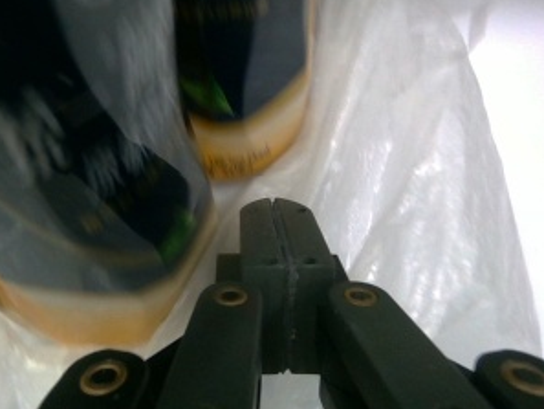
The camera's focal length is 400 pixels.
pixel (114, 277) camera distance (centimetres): 7.1
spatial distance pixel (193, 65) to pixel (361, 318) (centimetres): 6.8
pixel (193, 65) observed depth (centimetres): 9.4
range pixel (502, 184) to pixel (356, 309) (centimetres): 9.7
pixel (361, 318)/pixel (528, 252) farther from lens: pixel (528, 252)
